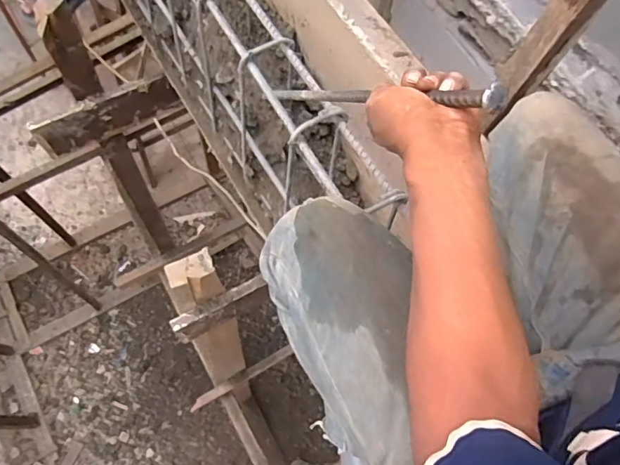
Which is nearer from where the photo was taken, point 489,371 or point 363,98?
point 489,371

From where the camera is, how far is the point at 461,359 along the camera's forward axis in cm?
33.9

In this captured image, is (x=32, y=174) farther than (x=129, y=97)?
Yes

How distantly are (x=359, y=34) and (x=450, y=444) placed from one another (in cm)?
54.6

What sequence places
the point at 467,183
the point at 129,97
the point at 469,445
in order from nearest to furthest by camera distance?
the point at 469,445 < the point at 467,183 < the point at 129,97

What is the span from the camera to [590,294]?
480 millimetres

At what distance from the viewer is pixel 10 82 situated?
2360 mm

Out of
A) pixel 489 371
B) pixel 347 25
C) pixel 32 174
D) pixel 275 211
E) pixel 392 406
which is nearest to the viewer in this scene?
pixel 489 371

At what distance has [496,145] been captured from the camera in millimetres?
607

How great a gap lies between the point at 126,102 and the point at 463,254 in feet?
3.177

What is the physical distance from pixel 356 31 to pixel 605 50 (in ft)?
3.167

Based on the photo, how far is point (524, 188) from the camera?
1.822 feet

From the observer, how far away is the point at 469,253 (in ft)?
1.182

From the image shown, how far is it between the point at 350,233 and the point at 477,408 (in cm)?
23.6

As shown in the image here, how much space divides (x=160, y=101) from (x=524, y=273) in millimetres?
916

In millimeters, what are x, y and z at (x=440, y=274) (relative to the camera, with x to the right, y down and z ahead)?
(92, 30, 358)

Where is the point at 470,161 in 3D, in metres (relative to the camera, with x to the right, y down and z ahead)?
(0.120, -0.053, 0.385)

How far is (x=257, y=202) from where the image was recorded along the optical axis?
981mm

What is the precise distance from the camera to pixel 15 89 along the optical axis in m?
2.381

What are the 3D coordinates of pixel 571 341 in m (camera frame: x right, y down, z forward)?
(0.244, 0.101, 0.483)

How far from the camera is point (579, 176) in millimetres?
519

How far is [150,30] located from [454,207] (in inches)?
37.59

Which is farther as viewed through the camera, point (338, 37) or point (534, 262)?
point (338, 37)
